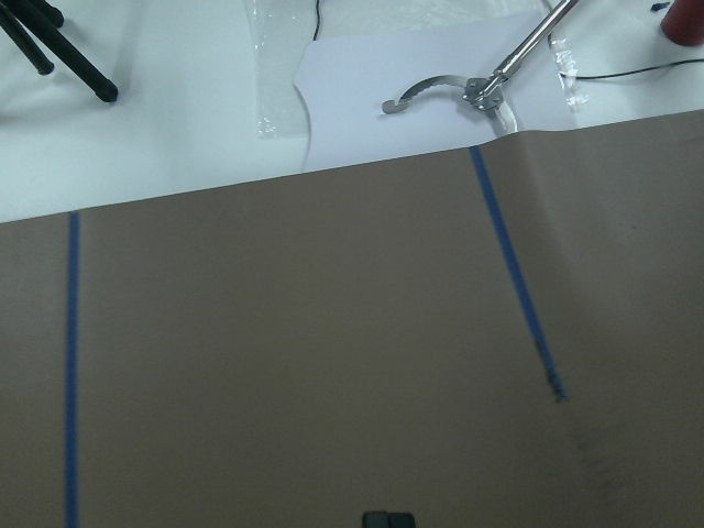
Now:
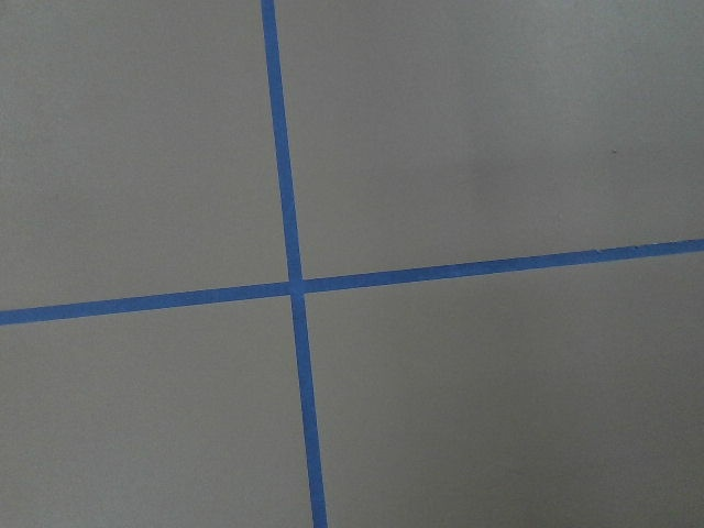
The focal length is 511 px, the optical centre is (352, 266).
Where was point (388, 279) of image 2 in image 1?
out of view
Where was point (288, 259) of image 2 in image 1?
out of view
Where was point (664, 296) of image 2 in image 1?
out of view
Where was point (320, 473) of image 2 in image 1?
out of view
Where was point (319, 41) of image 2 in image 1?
[118, 430]
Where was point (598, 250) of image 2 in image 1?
out of view
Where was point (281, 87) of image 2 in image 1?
[78, 480]
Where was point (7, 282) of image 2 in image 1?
out of view
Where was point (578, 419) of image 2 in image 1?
out of view
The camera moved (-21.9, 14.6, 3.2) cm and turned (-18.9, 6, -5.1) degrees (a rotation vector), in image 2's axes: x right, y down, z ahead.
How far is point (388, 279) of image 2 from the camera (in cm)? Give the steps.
Same point in image 1: out of view, so can't triangulate
Estimated depth ≈ 38.2 cm
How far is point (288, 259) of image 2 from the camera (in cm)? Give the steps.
Same point in image 1: out of view, so can't triangulate
Estimated depth ≈ 37.6 cm
